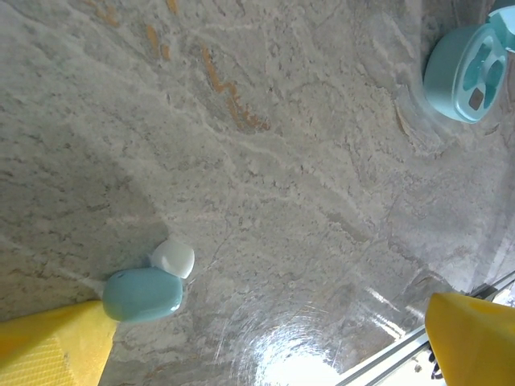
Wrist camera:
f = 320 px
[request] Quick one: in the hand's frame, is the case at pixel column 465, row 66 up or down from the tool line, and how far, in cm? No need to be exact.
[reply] 6cm up.
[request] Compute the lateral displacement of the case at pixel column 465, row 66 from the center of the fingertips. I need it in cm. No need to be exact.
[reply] 9cm to the right.
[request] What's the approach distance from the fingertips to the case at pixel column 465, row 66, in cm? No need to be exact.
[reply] 8cm.
